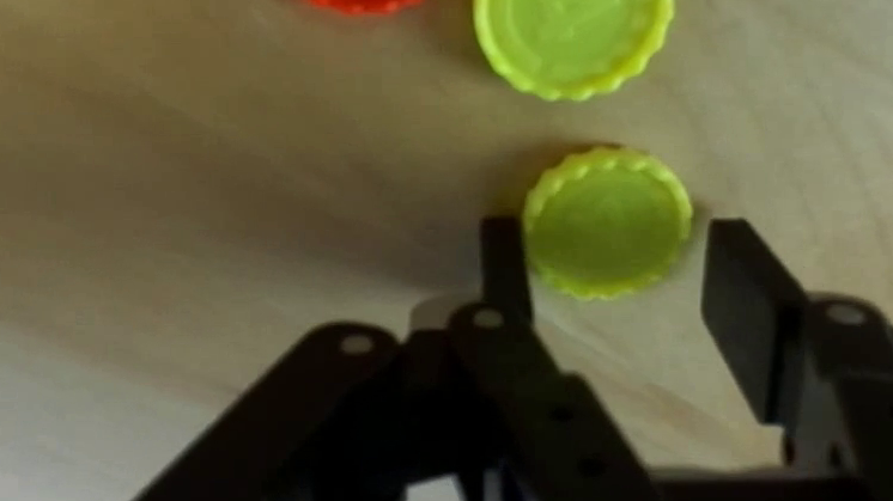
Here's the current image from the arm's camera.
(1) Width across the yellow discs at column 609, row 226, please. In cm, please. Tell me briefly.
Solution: About 3.2 cm.
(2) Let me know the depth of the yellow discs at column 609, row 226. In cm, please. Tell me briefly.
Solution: It's about 16.5 cm away.
